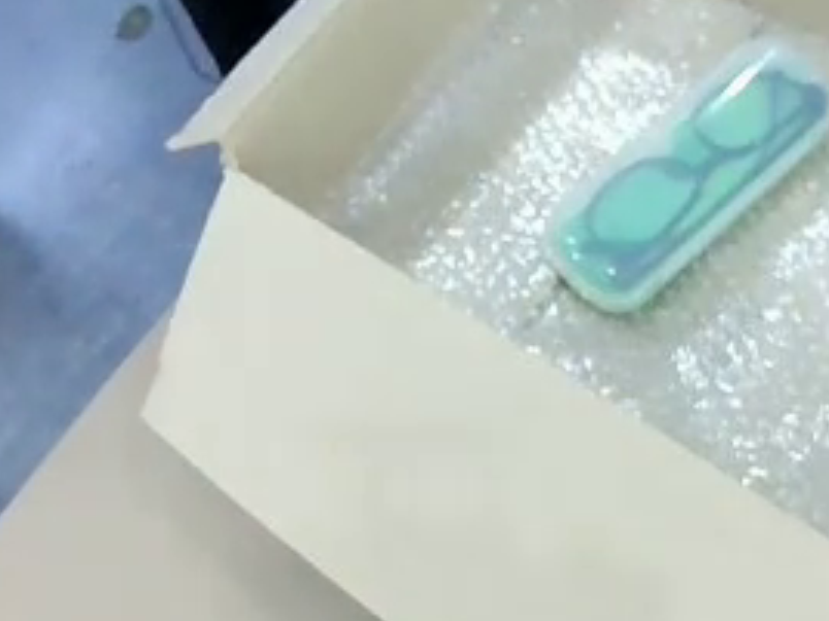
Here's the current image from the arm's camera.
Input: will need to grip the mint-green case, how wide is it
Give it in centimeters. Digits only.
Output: 5.8
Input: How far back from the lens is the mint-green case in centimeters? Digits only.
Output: 51.7
